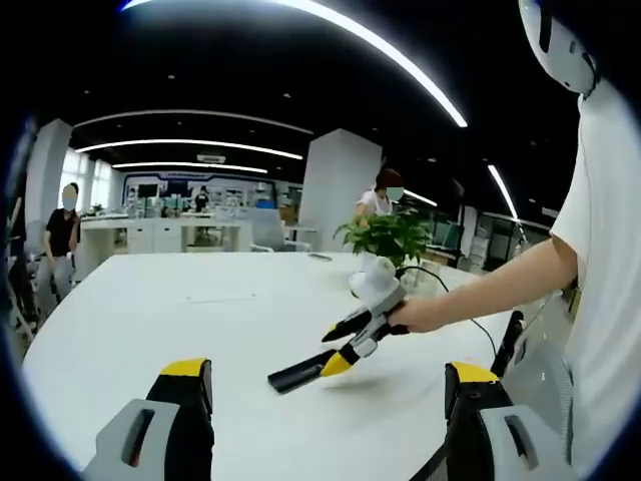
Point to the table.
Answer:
[150, 311]

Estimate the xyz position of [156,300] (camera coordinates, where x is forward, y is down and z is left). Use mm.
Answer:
(426, 117, 477)

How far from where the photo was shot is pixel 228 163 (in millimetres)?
4145

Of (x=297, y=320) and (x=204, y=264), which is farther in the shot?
(x=204, y=264)

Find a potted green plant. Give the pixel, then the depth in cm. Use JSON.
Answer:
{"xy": [386, 238], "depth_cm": 77.5}

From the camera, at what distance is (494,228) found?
11.912 ft

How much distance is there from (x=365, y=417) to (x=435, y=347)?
284 millimetres

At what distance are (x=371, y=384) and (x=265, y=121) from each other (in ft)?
12.335

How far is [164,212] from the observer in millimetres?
3419

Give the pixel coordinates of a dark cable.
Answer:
[488, 335]

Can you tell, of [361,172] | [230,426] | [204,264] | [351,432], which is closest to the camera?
[230,426]

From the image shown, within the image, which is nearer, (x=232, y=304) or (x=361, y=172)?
(x=232, y=304)

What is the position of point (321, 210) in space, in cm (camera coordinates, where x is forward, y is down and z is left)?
(325.3, -72.6, 15.3)

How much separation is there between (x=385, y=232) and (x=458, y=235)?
136.1 centimetres

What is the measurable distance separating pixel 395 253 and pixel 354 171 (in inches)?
105.51

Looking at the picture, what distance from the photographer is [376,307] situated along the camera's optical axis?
1.000 ft

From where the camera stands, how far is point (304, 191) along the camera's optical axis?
141.64 inches

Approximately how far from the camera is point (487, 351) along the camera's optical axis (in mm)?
405

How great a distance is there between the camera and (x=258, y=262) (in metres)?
0.951

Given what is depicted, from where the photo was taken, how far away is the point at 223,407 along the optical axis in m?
0.214
